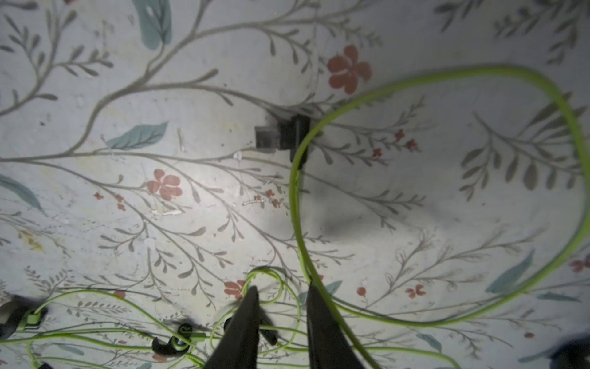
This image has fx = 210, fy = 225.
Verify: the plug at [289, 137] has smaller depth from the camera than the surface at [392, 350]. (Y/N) Y
